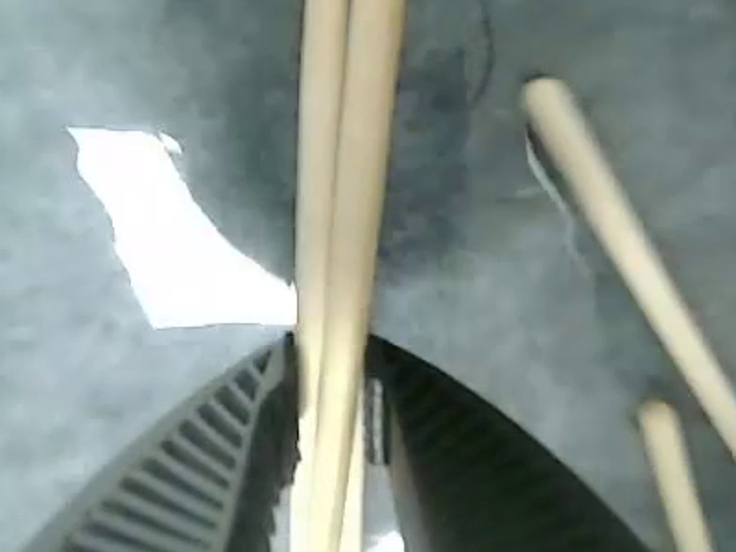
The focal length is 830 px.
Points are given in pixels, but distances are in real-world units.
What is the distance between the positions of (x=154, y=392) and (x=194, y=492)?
5.2 centimetres

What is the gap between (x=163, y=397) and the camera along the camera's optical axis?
146mm

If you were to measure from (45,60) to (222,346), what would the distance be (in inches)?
2.11

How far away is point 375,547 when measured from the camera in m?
0.159

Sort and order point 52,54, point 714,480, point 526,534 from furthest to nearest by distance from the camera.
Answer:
point 714,480 > point 52,54 > point 526,534

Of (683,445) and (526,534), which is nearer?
(526,534)

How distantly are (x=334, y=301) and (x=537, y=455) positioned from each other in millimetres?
39

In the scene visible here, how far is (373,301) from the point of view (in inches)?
5.35

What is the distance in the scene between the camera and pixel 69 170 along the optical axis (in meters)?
0.122

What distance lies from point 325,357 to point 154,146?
41mm

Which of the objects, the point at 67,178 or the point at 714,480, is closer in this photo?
the point at 67,178

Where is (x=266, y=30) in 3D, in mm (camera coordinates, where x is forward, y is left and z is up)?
(111, 14, 33)

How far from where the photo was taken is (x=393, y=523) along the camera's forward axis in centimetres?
15.5

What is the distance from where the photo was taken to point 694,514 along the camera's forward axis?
0.164 m

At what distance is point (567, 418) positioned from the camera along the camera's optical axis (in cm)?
15.2

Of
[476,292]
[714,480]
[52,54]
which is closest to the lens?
[52,54]

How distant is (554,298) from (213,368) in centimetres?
5.9

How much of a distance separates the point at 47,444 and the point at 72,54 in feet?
0.240

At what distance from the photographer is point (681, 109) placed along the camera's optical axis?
0.395 ft

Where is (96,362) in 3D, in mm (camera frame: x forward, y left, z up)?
(141, 45, -14)

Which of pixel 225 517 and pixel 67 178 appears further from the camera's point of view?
pixel 67 178

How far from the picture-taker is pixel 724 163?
0.412 ft

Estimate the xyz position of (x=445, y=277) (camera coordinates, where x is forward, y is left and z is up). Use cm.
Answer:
(13.5, -1.3, 0.0)
